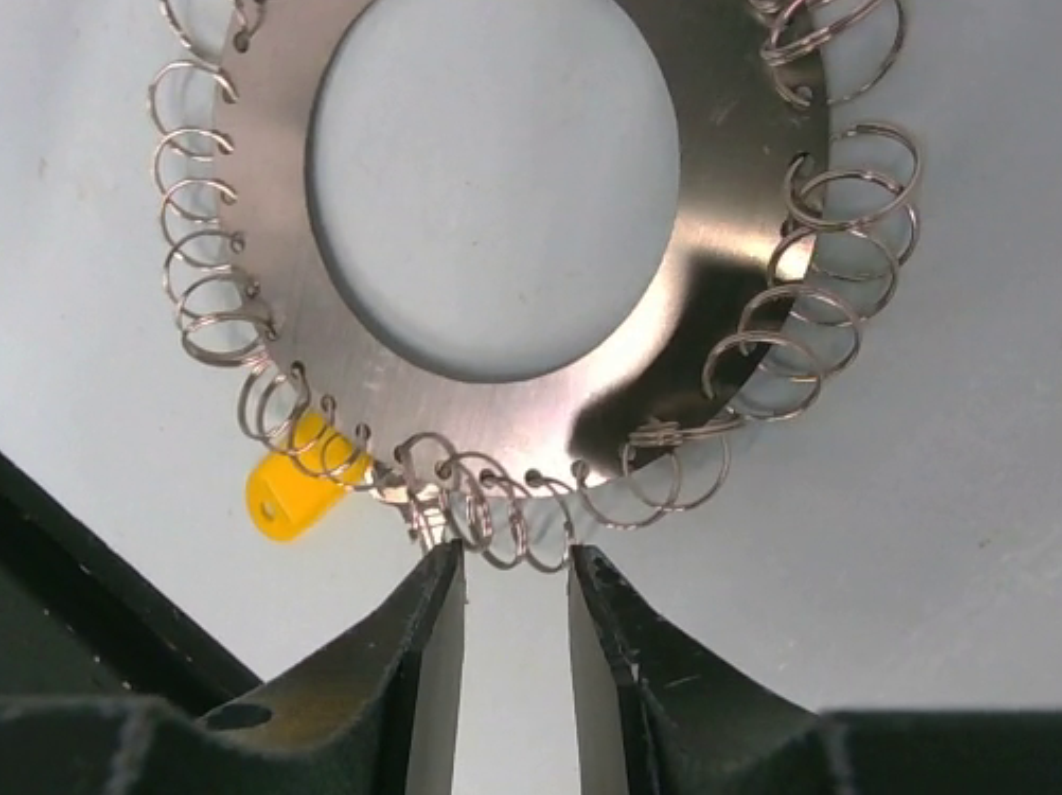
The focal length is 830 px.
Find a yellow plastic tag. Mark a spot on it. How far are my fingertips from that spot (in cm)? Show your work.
Where the fingertips would meet: at (515, 559), depth: about 14.9 cm
Yellow plastic tag: at (285, 501), depth: about 22.3 cm
Ahead = object depth - fingertip depth = 22.3 - 14.9 = 7.4 cm
Right of the fingertips: about -6.3 cm
Down from the fingertips: about -0.7 cm
Distance = sqrt(ahead^2 + right^2 + down^2) = sqrt(7.4^2 + (-6.3)^2 + (-0.7)^2) = 9.7 cm
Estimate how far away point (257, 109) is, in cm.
19.3
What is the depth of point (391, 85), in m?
0.180
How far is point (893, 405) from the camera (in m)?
0.161
